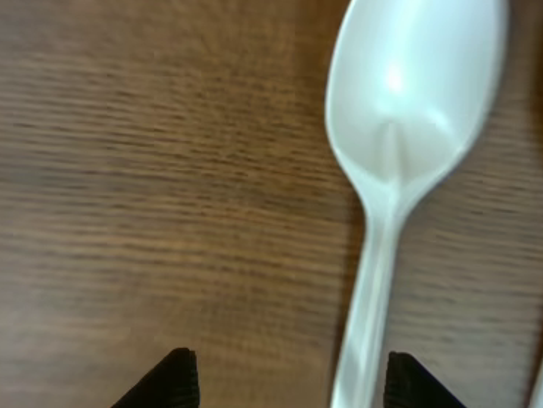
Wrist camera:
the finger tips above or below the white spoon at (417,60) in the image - below
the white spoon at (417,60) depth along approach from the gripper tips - 3.4 centimetres
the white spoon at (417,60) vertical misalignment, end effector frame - up by 5.5 centimetres
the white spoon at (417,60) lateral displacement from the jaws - right by 2.7 centimetres
